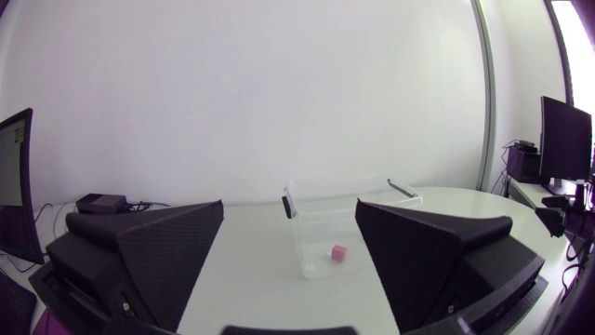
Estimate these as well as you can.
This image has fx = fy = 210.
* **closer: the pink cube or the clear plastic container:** the clear plastic container
